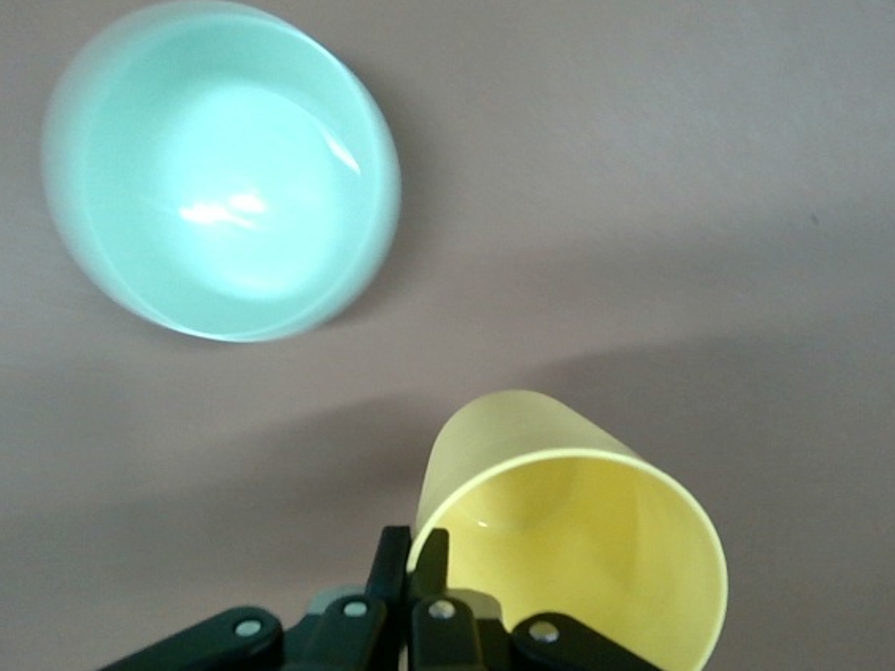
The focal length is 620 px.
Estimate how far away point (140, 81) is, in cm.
24.6
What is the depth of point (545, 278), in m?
0.285
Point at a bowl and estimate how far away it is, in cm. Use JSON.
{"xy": [219, 164], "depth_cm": 26.4}
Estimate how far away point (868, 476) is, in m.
0.314
